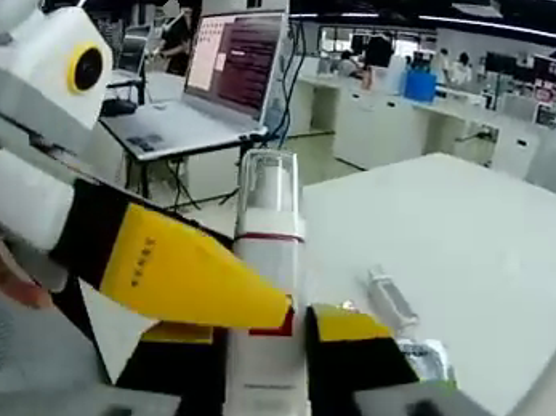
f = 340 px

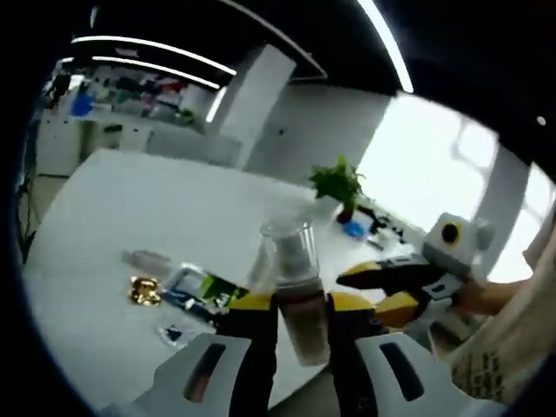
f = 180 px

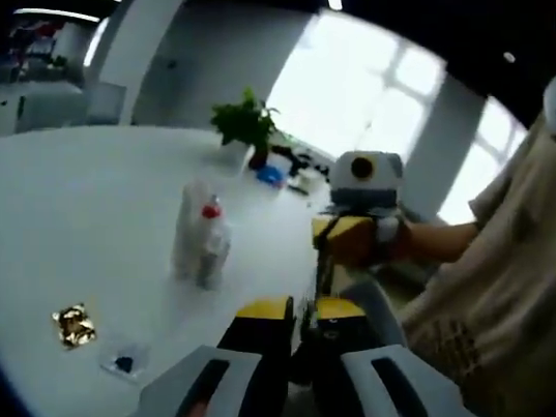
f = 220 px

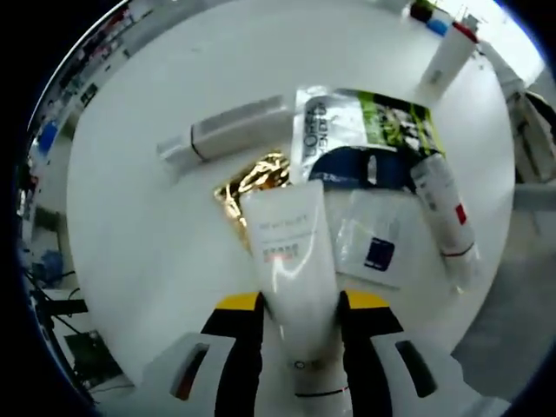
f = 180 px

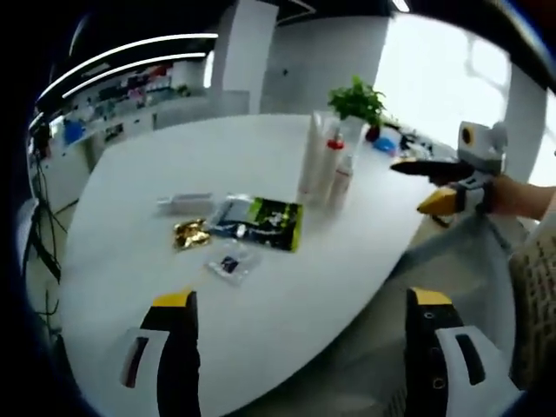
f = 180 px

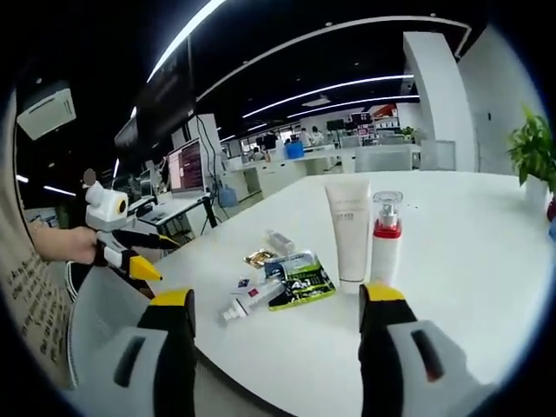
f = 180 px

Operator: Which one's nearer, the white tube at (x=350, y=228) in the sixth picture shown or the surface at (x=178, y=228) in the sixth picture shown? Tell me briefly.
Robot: The white tube at (x=350, y=228) in the sixth picture shown is closer.
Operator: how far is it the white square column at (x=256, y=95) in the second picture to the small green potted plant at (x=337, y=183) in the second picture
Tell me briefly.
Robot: That's roughly 2.23m.
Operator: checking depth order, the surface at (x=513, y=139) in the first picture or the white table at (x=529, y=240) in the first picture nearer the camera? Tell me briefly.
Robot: The white table at (x=529, y=240) in the first picture, it seems.
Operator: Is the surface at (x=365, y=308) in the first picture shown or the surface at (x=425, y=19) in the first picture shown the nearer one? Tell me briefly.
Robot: I'd say the surface at (x=365, y=308) in the first picture shown.
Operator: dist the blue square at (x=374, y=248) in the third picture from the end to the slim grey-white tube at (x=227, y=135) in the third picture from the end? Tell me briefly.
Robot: approx 0.14m
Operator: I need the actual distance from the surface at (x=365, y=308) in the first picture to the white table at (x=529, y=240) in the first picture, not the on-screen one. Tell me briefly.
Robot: That's roughly 0.43m.
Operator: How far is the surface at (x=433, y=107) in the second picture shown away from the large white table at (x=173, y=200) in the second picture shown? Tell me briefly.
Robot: Roughly 2.91m.
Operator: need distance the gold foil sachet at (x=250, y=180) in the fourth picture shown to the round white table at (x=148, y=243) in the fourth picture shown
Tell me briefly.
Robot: It's about 0.12m.
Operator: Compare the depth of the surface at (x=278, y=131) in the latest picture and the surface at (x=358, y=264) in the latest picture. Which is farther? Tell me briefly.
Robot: The surface at (x=278, y=131) in the latest picture is more distant.
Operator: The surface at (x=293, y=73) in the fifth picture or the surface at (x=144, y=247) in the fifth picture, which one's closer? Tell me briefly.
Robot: The surface at (x=144, y=247) in the fifth picture is in front.
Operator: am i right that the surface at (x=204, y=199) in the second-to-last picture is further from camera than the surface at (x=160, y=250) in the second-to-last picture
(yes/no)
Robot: yes
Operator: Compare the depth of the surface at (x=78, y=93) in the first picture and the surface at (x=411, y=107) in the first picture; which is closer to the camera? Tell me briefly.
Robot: The surface at (x=78, y=93) in the first picture is closer to the camera.
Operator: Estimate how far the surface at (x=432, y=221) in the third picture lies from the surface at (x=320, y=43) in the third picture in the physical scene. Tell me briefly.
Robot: Somewhere around 2.44m.
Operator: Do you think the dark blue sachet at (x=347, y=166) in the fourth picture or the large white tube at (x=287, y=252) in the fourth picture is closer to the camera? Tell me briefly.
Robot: The large white tube sits closer.
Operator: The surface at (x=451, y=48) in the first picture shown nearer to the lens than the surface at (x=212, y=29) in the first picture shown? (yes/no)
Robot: no
